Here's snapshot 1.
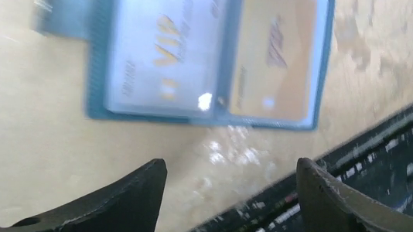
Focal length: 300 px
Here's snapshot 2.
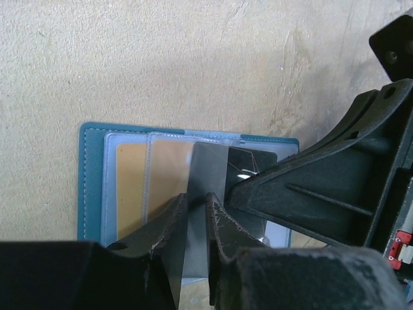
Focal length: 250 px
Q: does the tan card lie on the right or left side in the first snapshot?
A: right
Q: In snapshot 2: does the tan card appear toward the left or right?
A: left
